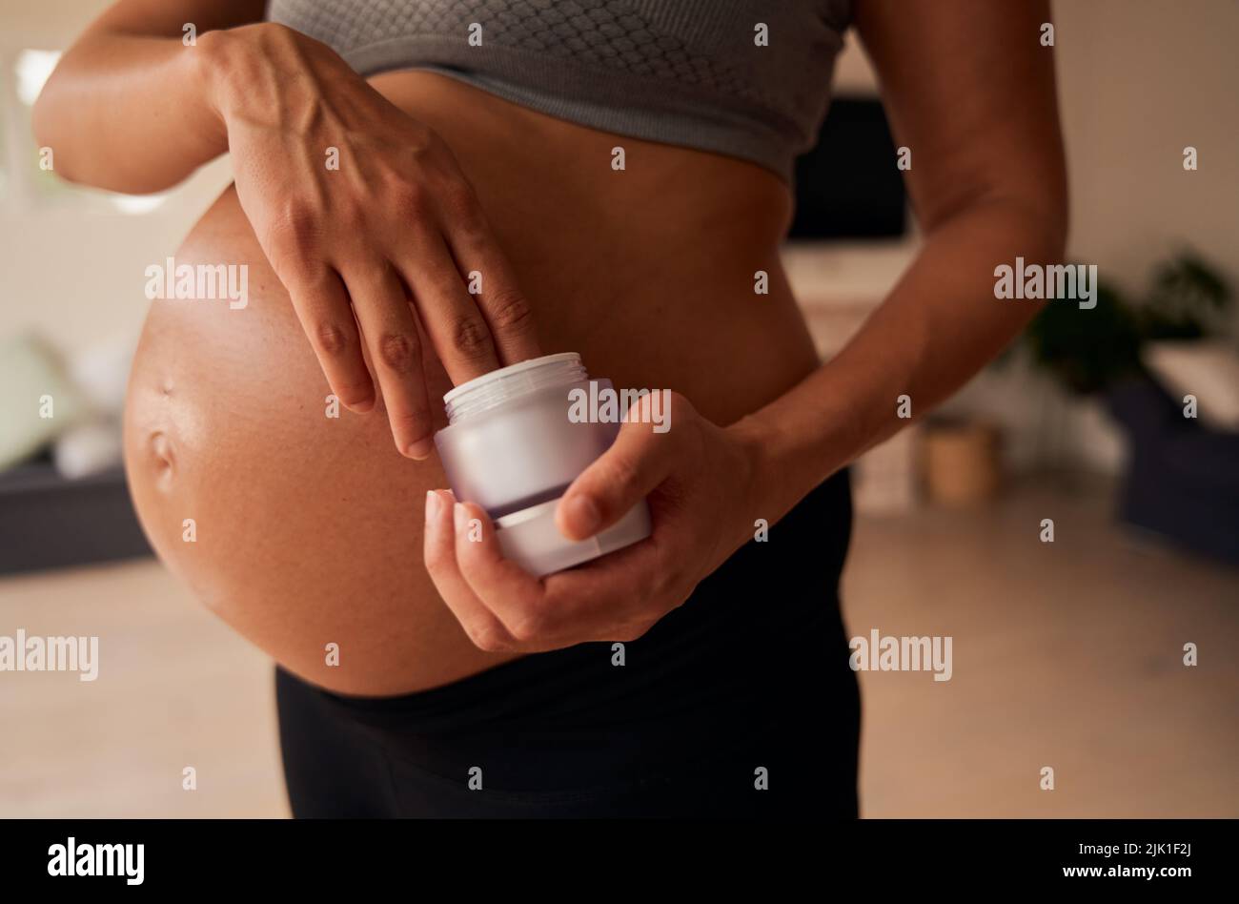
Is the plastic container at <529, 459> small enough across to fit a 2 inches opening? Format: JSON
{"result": false}

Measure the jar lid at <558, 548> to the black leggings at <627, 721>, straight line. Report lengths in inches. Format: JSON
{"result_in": 7.1}

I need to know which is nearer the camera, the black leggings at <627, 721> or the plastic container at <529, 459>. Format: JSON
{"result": "plastic container"}

